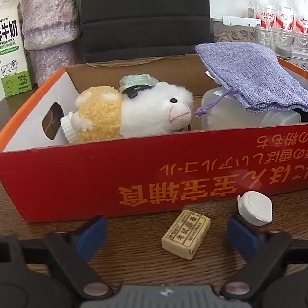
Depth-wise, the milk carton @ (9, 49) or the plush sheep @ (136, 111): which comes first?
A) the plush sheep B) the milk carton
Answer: A
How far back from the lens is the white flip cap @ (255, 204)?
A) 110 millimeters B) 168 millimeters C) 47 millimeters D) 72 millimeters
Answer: B
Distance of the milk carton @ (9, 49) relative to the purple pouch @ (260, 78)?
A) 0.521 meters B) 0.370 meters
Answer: A
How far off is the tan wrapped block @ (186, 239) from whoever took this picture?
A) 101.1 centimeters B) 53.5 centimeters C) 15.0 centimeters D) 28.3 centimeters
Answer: C
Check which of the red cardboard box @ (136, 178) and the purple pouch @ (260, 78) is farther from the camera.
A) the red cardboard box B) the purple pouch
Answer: B
